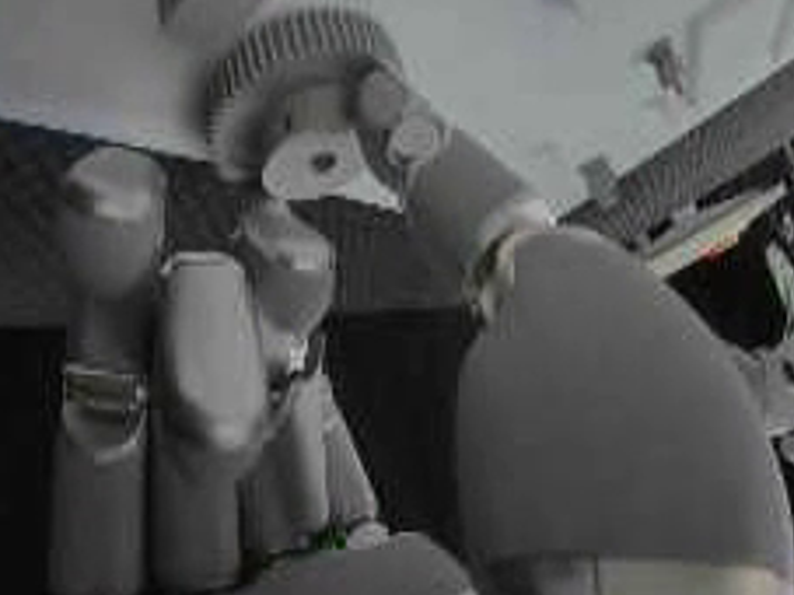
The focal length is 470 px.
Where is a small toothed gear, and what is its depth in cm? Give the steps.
Pixel: (299, 50)
Endpoints: (209, 134), (366, 16)
Apparent size = sqrt((366 - 209)**2 + (134 - 16)**2) = 196 px
Physical size ~ 4.8 cm
Distance from the camera = focal length * physical size / apparent size = 470 * 4.8 / 196 = 11.5 cm
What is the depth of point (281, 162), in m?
0.124
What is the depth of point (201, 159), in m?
0.146
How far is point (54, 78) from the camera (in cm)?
9.3
